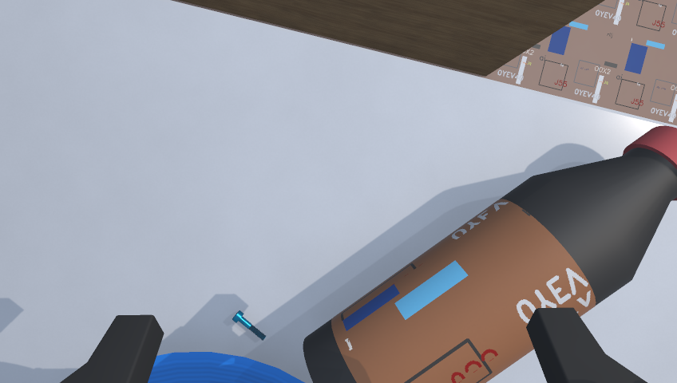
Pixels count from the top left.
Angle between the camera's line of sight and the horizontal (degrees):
87
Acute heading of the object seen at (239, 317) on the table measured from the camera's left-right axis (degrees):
40
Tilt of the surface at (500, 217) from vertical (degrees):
22
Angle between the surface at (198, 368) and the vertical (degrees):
79
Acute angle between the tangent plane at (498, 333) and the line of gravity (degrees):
83
